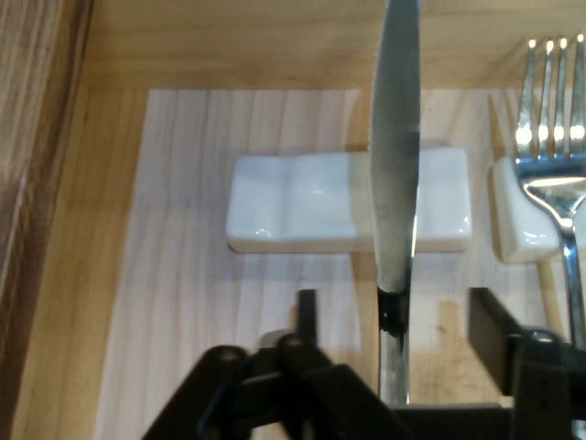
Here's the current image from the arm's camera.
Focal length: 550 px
The estimated depth of the spot at (176, 303) from the camera is 26.3 cm.
The z-distance from the camera to the spot at (457, 298) is 25.2 cm.
The front-to-back separation from the spot at (305, 31) back to the spot at (252, 124) is 4.7 cm.
Seen from the camera, the spot at (527, 149) lies at a depth of 24.1 cm.
The distance between the lens and the spot at (415, 370) is 24.5 cm.
The camera sees the spot at (421, 28) at a depth of 22.9 cm.
The distance separating the spot at (252, 124) and the spot at (176, 303) is roughly 9.8 cm.
